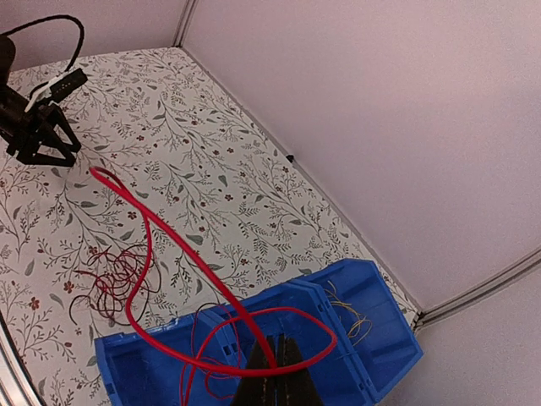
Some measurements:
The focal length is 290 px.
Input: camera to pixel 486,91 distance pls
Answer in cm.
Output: 41.2
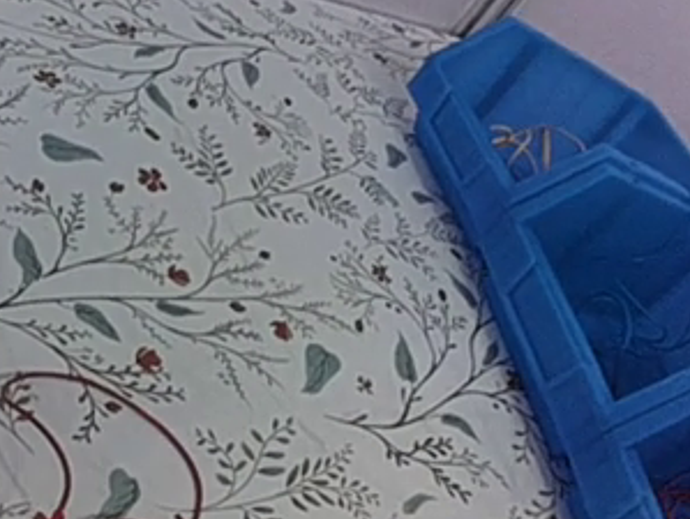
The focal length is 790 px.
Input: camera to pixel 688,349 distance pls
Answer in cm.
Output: 58.3
